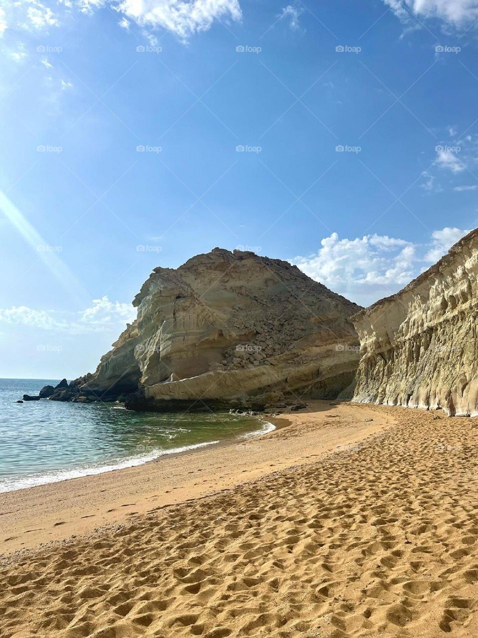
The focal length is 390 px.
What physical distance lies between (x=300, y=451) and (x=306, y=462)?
109 inches

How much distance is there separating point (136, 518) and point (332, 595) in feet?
13.7

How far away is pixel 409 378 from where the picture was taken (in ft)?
75.8

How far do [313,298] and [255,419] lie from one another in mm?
29016

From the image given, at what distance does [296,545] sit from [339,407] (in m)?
24.8

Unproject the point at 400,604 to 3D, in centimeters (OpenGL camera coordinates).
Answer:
(128, -227, -313)

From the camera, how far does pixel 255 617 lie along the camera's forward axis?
3.24 m

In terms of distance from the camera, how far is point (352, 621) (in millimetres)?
3025

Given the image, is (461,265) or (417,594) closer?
(417,594)

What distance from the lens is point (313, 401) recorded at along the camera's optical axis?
117 feet

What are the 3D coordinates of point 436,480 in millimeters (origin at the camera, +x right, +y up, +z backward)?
(3297, -2683, -6555)

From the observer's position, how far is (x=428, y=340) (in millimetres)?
21016

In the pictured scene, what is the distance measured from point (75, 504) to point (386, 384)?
23.0 metres

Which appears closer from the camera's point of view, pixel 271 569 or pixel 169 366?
pixel 271 569

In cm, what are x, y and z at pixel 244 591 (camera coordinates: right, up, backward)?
(5, -256, -370)

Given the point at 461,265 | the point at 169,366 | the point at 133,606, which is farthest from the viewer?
the point at 169,366

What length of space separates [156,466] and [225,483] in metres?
4.22

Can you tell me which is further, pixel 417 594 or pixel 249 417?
pixel 249 417

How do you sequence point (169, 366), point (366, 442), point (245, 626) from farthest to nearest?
point (169, 366) → point (366, 442) → point (245, 626)

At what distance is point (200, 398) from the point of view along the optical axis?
3538cm

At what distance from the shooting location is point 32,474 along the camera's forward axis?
11.9 meters

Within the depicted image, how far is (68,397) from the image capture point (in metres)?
56.1

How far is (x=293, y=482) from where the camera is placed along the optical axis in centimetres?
777
